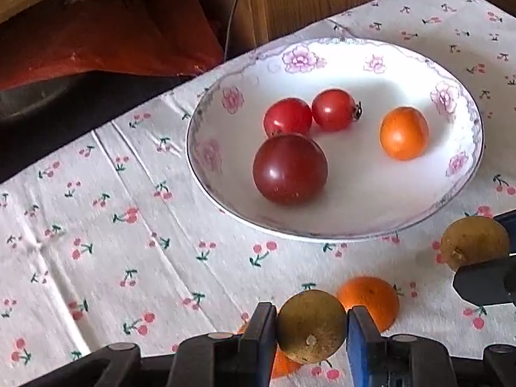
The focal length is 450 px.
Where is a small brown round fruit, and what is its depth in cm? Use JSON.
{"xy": [310, 329], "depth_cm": 14.1}
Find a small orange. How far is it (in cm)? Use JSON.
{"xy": [404, 132], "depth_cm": 26.1}
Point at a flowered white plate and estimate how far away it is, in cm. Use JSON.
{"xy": [374, 195], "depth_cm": 26.4}
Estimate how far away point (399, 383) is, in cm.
10.5
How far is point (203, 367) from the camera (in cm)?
8.7
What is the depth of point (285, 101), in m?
0.283
